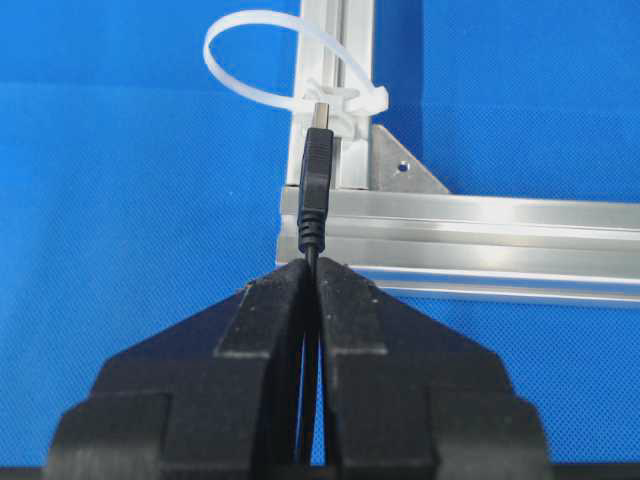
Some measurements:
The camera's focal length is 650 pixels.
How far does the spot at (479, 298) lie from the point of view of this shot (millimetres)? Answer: 238
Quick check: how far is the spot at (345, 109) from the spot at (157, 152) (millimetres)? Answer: 85
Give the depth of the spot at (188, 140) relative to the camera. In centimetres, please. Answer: 27.5
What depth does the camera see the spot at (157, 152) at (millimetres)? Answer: 272
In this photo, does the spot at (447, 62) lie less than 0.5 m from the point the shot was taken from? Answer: yes
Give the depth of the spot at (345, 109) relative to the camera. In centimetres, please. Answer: 23.8
